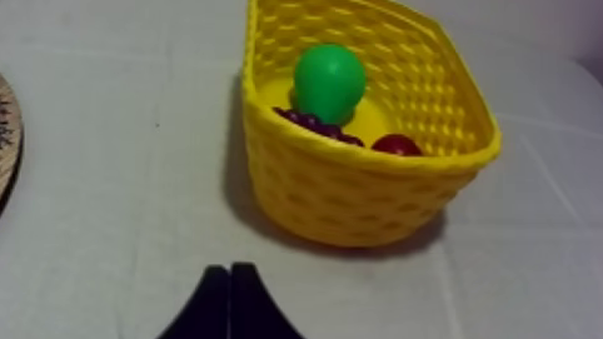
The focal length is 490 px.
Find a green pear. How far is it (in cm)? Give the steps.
Location: (328, 81)
Opposite edges: (295, 66), (362, 98)
Span in pixels = √((362 - 295)² + (98 - 66)²) = 74 px
Real span ≈ 6.1 cm
Distance from the camera = focal length · real span / span in pixels = 490 · 6.1 / 74 = 40.4 cm
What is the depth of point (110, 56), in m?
0.446
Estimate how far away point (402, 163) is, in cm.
24.5
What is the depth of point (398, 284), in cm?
32.3
